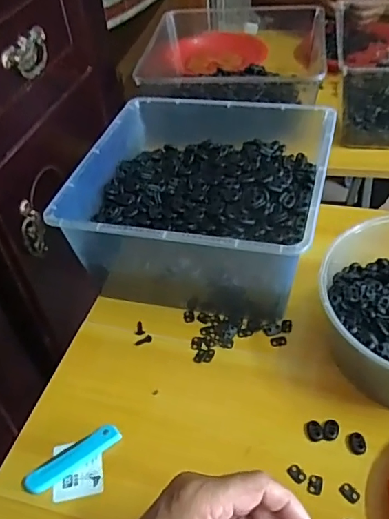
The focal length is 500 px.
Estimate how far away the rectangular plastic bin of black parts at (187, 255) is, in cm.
67.1
